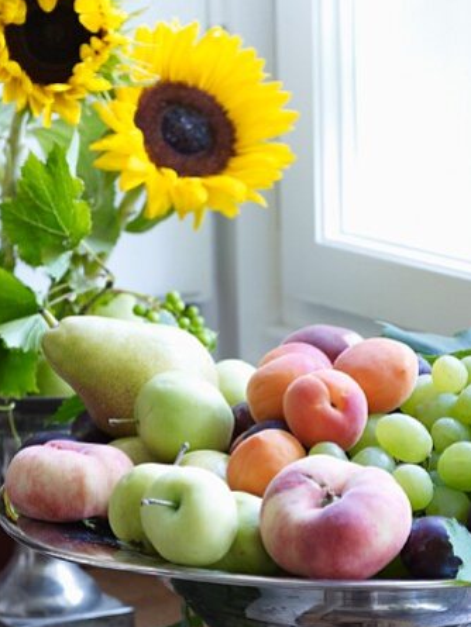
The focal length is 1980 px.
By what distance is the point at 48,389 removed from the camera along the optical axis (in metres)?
1.42

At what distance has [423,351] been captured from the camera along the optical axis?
122 cm

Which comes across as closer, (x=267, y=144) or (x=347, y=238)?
(x=267, y=144)

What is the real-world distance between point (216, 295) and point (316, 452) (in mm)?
739

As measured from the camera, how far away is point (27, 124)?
1.50m

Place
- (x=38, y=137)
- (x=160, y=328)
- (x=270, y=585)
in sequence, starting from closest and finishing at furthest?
(x=270, y=585) < (x=160, y=328) < (x=38, y=137)

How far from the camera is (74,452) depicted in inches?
43.2

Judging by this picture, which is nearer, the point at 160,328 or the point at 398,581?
the point at 398,581

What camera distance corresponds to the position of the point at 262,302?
69.8 inches

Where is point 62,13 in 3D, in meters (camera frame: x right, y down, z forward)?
(-0.12, -0.21, 1.37)

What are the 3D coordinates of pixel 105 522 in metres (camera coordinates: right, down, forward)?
(-0.07, 0.12, 1.10)

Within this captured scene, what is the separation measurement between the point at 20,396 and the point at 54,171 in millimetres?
160

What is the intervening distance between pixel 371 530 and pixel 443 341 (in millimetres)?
264

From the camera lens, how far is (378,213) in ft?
5.55

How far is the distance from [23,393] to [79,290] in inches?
3.3

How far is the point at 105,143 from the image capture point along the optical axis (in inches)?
53.5

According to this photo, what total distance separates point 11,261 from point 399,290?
35 cm

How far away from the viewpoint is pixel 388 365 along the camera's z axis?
1118mm

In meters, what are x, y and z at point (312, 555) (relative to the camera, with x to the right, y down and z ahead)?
(0.04, 0.12, 0.98)

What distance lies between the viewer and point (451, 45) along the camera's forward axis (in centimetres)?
162

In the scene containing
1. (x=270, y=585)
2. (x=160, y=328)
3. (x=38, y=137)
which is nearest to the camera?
(x=270, y=585)

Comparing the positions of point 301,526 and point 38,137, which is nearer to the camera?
point 301,526

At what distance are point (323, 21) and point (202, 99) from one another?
340mm
